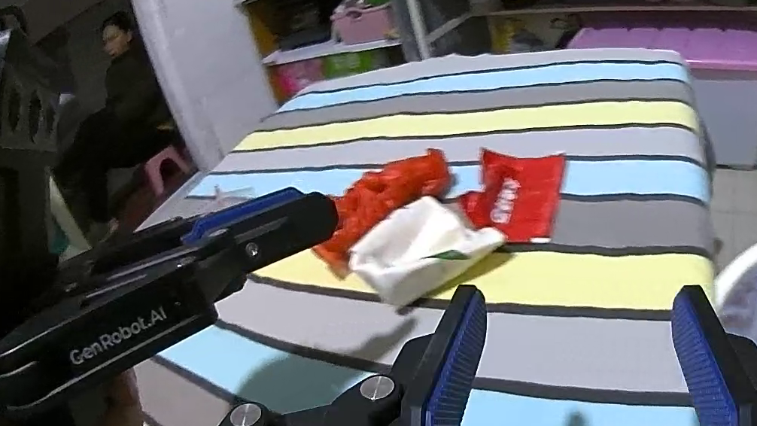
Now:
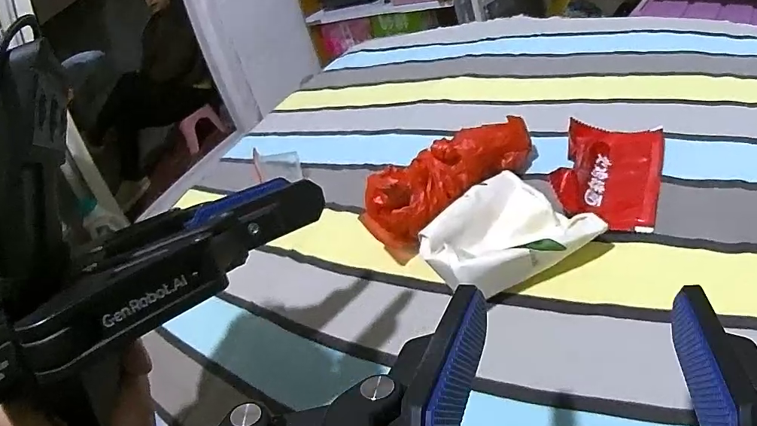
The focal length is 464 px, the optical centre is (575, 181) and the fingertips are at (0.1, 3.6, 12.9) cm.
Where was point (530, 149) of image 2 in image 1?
[449, 176]
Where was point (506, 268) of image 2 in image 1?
[420, 275]
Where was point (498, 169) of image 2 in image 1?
[419, 195]
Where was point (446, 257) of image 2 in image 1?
[370, 268]
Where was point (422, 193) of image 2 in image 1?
[354, 217]
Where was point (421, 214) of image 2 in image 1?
[353, 234]
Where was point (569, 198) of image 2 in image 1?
[477, 216]
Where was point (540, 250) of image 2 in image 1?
[447, 259]
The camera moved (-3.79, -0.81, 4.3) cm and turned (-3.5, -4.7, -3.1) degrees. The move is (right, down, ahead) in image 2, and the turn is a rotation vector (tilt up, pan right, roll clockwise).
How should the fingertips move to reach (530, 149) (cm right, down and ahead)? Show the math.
In image 1: (449, 176)
Lens distortion: too large to triangulate
Estimated depth ≈ 32.2 cm
Right of the camera = (x - centre x) * depth / focal length = (530 - 575) * 32.2 / 464 = -3.1 cm
Down from the camera = (y - centre y) * depth / focal length = (149 - 181) * 32.2 / 464 = -2.2 cm
Offset = (right, down, depth) - fingertips = (-3.1, -2.2, 32.2) - (0.1, 3.6, 12.9) = (-3.2, -5.8, 19.3) cm
Between the fingers? no
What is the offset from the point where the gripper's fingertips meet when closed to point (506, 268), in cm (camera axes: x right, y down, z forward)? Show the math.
In image 1: (420, 275)
Lens distortion: too large to triangulate
Estimated depth ≈ 22.4 cm
Right of the camera = (x - centre x) * depth / focal length = (506 - 575) * 22.4 / 464 = -3.3 cm
Down from the camera = (y - centre y) * depth / focal length = (268 - 181) * 22.4 / 464 = 4.2 cm
Offset = (right, down, depth) - fingertips = (-3.3, 4.2, 22.4) - (0.1, 3.6, 12.9) = (-3.4, 0.6, 9.5) cm
Between the fingers? no
